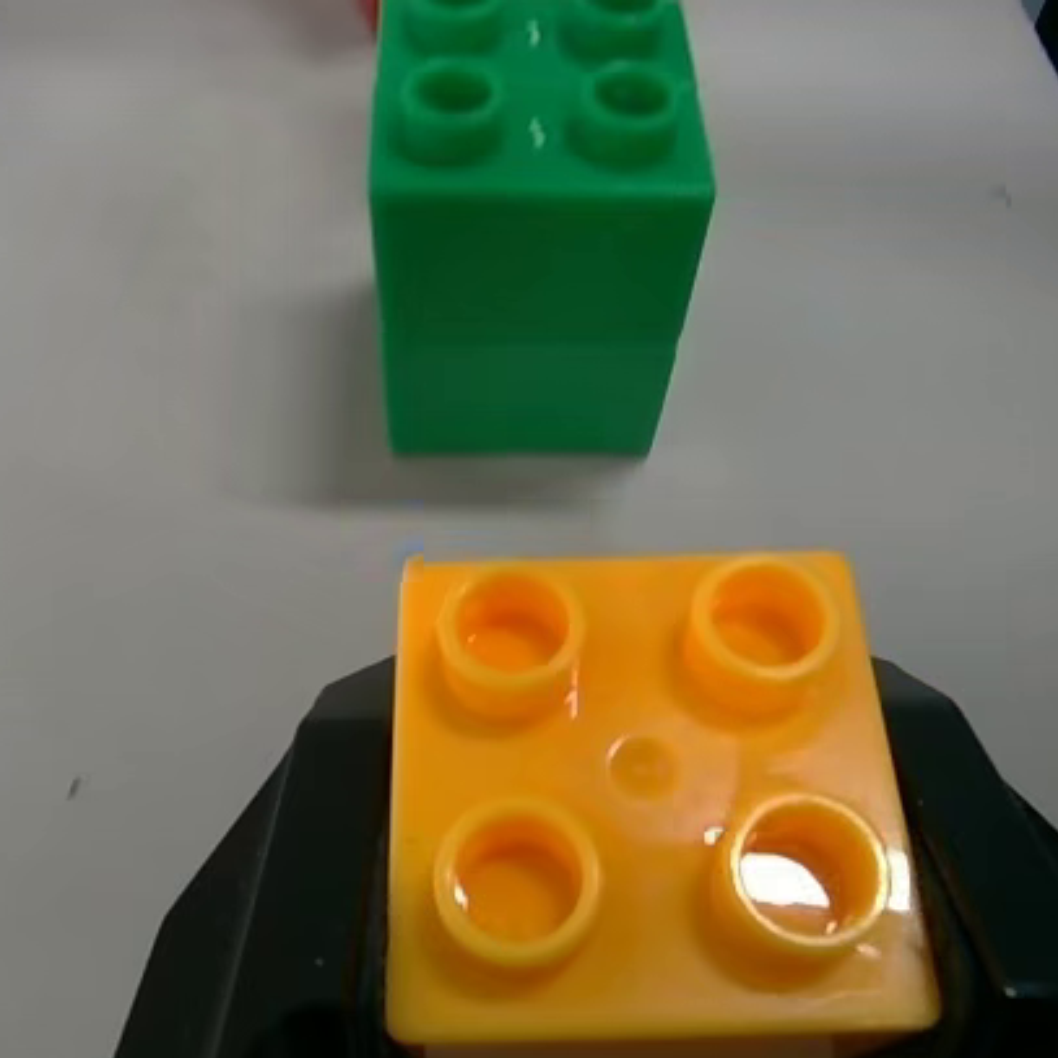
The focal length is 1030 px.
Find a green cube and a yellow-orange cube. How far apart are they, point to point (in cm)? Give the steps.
Green cube: pixel (534, 227), depth ≈ 9.3 cm
Yellow-orange cube: pixel (643, 804), depth ≈ 6.8 cm
Offset across the image ≈ 4.8 cm
Depth offset = 9.3 − 6.8 = 2.5 cm
Distance = √(offset across the image² + depth offset²) = √(4.8² + 2.5²) = 5.4 cm
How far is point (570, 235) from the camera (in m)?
0.093
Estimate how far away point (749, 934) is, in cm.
6.2
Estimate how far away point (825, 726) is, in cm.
7.1
